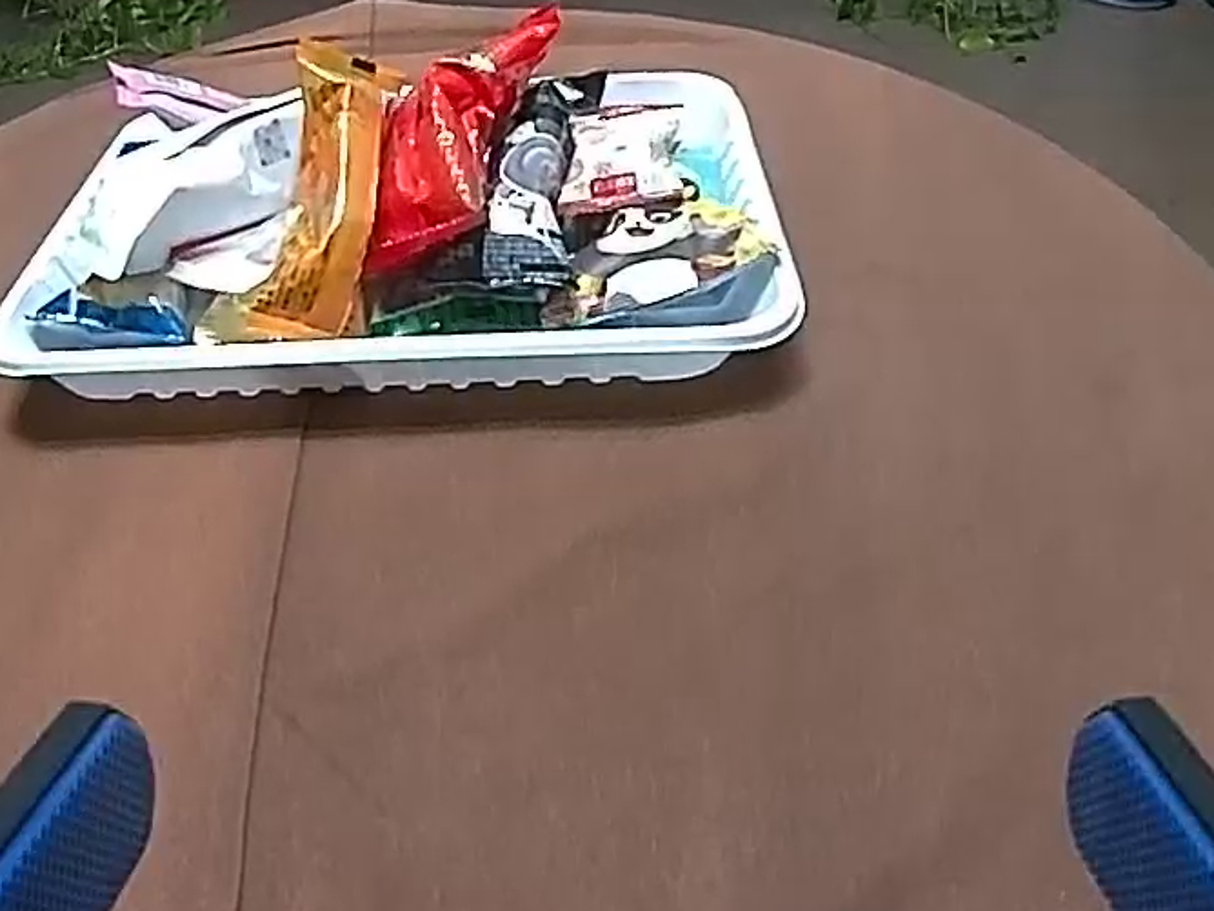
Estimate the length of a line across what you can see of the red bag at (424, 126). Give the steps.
Real size ≈ 4.1 cm
Edge pixels: (386, 111), (491, 152)
Apparent size = √((491 - 386)² + (152 - 111)²) = 113 px
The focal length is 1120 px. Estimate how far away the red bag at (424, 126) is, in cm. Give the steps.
Depth = focal length × real size / apparent size = 1120 × 4.1 / 113 = 40.6 cm
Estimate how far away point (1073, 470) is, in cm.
34.4
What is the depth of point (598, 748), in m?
0.27
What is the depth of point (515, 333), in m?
0.36
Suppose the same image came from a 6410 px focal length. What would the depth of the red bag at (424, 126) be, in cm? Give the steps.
Depth = focal length × real size / apparent size = 6410 × 4.1 / 113 = 232.6 cm
